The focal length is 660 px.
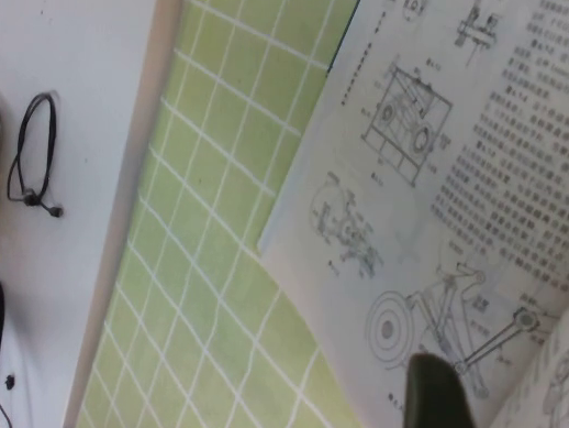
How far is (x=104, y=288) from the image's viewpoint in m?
0.617

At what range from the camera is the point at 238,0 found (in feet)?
1.581

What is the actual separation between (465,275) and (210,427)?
9.46 inches

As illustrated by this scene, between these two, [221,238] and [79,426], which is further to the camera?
[79,426]

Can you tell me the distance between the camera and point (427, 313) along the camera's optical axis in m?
0.262

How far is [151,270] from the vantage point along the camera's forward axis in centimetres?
53.7

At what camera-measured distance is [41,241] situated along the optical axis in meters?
0.757

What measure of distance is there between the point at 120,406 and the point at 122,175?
0.656ft

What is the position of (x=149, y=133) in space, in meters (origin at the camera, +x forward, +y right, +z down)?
(0.587, -0.118, -0.070)

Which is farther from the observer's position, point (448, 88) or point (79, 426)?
point (79, 426)

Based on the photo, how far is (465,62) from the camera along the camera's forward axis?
27.9 cm

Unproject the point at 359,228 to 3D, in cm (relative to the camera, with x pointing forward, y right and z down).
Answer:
(31.9, 3.6, 0.7)

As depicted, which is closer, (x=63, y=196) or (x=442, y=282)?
(x=442, y=282)

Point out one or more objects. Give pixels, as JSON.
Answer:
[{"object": "looped black cable", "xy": [35, 155]}]

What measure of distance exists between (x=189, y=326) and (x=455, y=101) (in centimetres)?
27.0

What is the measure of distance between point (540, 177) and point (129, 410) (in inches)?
16.08

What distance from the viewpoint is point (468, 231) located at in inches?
9.87

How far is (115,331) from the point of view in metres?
0.576
